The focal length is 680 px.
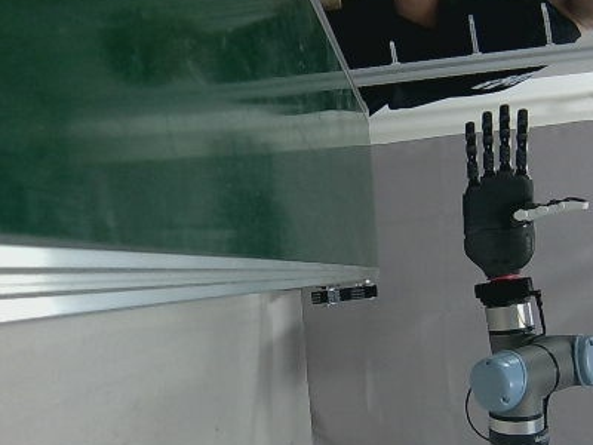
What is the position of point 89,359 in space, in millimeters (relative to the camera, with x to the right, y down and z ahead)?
(-176, 117, 591)

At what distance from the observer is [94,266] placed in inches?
7.95

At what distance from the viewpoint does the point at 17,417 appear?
1.605 ft

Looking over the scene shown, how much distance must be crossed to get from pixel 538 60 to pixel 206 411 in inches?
38.41

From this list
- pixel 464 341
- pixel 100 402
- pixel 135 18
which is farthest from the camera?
pixel 464 341

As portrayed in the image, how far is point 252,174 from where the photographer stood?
397mm

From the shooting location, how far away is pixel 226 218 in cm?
33.7

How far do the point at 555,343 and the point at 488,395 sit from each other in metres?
0.15

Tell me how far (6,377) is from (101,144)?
0.33 meters

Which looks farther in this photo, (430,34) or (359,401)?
(430,34)

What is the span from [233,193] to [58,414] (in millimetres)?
292

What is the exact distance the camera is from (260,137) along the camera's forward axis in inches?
16.63

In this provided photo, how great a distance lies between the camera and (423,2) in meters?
1.63

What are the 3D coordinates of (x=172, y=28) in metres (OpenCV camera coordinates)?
(-0.049, -0.078, 0.287)

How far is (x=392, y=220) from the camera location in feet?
4.77

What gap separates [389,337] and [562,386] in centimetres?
53.2

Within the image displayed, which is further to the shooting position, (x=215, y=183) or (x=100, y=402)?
(x=100, y=402)

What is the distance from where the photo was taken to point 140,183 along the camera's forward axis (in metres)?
0.24

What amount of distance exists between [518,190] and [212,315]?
1.652ft

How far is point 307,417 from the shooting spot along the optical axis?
144.4cm

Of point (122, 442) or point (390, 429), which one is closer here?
point (122, 442)

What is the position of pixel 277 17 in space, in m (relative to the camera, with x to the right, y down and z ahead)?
(-0.013, -0.148, 0.511)

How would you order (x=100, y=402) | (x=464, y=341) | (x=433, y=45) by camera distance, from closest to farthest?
(x=100, y=402) → (x=464, y=341) → (x=433, y=45)
